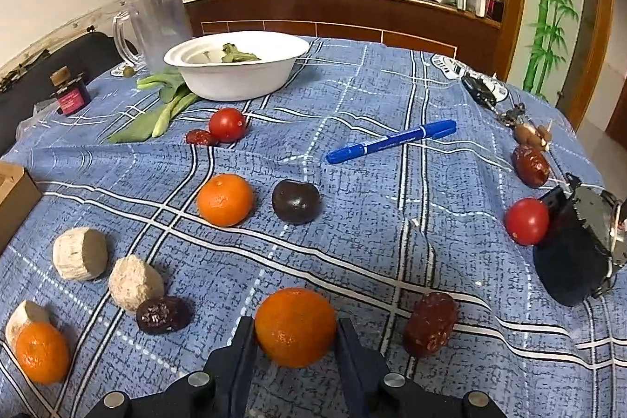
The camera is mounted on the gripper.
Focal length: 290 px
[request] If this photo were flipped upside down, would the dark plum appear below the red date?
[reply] yes
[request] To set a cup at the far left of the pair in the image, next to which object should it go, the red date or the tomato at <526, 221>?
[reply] the red date
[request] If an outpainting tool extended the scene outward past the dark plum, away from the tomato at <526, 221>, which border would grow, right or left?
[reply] left
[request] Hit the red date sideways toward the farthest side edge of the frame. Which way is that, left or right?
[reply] left
